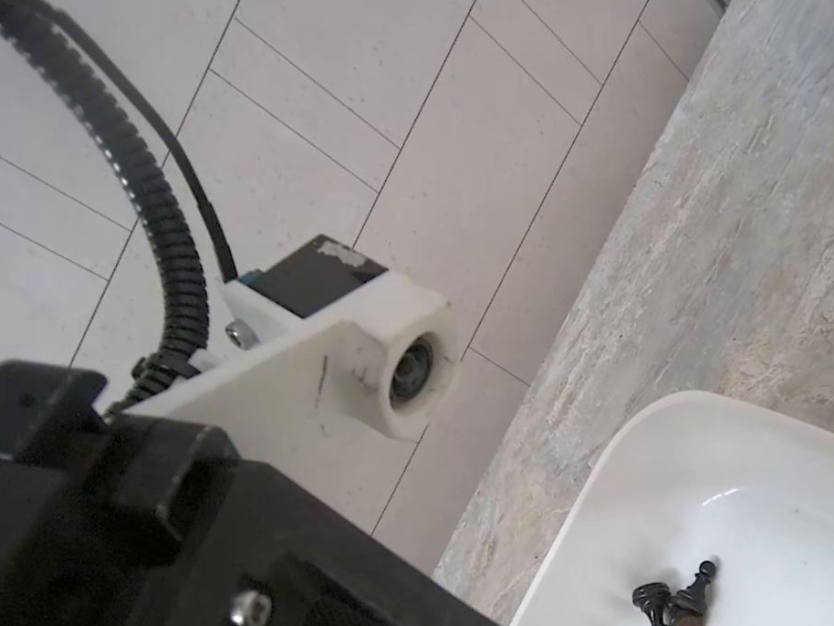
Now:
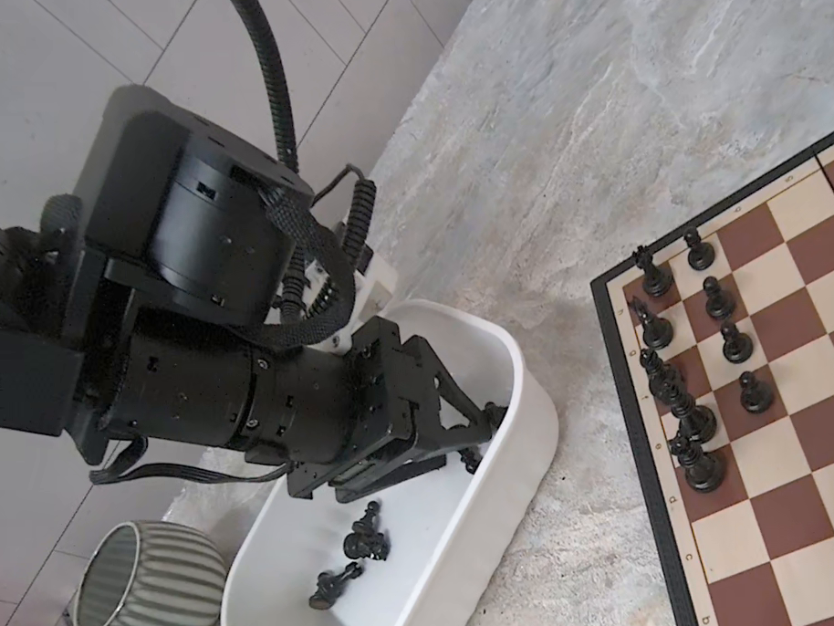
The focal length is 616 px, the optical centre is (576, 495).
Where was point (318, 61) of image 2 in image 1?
[553, 126]
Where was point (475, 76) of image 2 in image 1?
[736, 92]
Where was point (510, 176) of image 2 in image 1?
[797, 198]
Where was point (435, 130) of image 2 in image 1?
[686, 169]
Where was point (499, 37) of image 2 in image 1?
[765, 37]
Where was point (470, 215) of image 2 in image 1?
[740, 261]
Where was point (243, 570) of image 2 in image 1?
out of view
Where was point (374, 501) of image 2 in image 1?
out of view
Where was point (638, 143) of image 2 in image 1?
out of view
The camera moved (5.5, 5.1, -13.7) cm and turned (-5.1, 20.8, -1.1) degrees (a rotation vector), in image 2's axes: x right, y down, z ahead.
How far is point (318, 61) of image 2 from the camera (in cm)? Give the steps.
In image 1: (553, 126)
Lens distortion: small, but non-square pixels can throw off triangulation
Depth by eye ≈ 61.4 cm
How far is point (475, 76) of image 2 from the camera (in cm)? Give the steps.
In image 1: (736, 92)
Lens distortion: small, but non-square pixels can throw off triangulation
Depth by eye ≈ 58.5 cm
